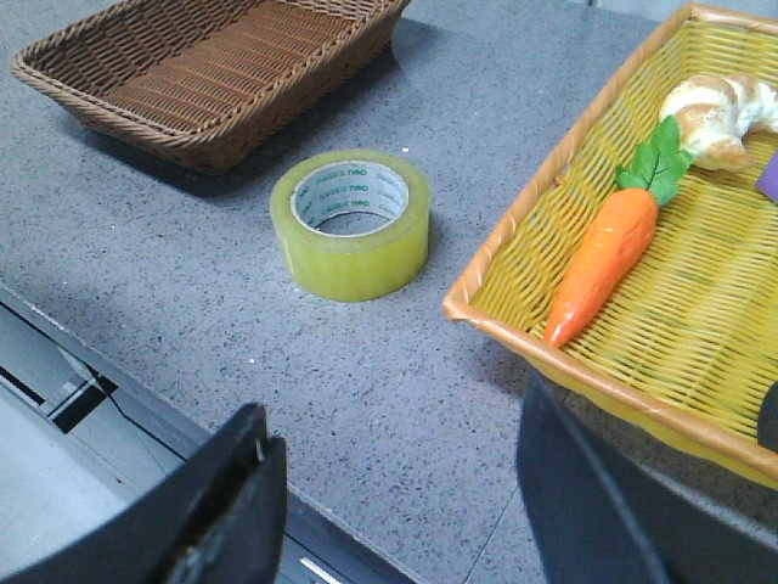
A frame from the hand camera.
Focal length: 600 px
Determine the distance from the purple foam block @ (768, 181) to the tape @ (368, 264). Measure in centimetres. A rough figure will do. -> roughly 30 cm
Guess how far the tape @ (368, 264) is from the lens. Measure in centimetres. A rough figure will do. -> roughly 39 cm
Would you mind estimating how wide the tape @ (368, 264) is in centimetres? A rough figure will do. -> roughly 10 cm
From where this photo was taken, how far away is the croissant @ (714, 108) in centimetres? A rough figure will do. -> roughly 44 cm
Range to the purple foam block @ (768, 181) in centimetres? A rough figure will do. -> roughly 44 cm
